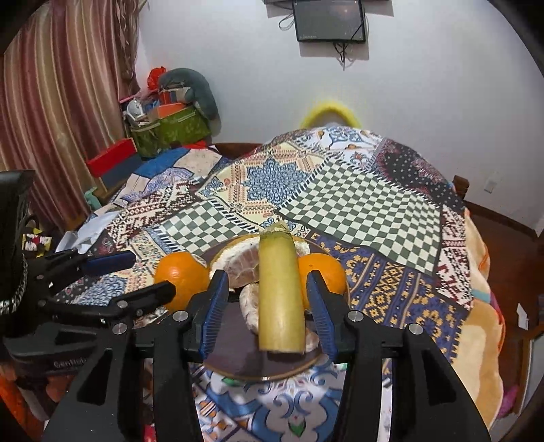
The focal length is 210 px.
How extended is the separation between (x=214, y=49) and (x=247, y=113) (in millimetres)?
583

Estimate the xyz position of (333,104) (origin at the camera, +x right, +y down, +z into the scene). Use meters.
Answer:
(0.417, -0.740, 1.094)

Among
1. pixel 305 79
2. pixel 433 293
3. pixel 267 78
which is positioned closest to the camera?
pixel 433 293

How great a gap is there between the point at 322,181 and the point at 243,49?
4.225ft

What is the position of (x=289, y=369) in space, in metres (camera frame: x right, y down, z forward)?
(0.020, 0.122, 0.147)

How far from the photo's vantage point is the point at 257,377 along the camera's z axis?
143 millimetres

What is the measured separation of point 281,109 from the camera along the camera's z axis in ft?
4.138

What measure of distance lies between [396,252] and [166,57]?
2069mm

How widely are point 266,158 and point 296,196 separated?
12.9 centimetres

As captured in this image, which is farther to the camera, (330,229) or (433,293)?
(330,229)

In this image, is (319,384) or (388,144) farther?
(388,144)

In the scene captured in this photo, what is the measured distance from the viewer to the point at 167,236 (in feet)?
1.016

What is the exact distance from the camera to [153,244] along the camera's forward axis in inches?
11.61

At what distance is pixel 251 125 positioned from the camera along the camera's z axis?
1442mm

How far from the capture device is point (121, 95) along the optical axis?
1.249 meters

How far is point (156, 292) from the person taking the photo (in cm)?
12.8

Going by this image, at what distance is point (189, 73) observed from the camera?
1.168 meters
